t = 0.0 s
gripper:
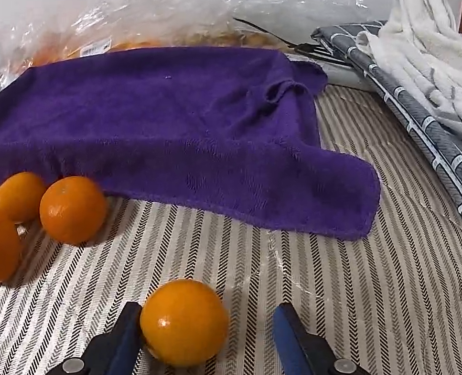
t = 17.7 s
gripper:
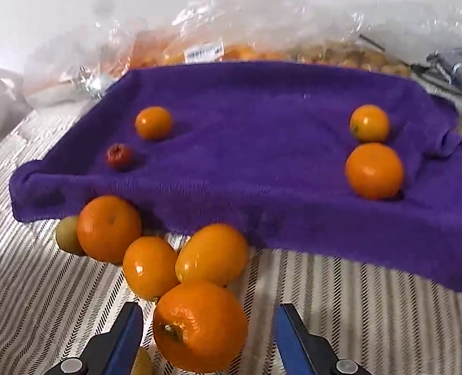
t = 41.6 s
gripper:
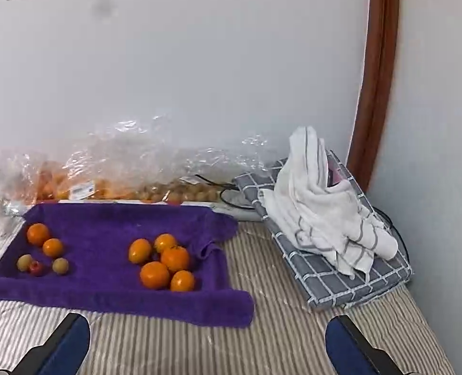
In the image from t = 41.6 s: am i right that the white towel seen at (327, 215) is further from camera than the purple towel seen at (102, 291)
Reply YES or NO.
YES
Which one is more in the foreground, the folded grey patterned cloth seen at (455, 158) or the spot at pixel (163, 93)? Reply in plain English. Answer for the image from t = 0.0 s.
The folded grey patterned cloth seen at (455, 158) is nearer.
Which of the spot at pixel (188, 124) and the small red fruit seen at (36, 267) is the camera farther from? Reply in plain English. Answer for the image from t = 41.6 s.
I'd go with the spot at pixel (188, 124).
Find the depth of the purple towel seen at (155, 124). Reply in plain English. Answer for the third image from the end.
About 22.8 centimeters from the camera.
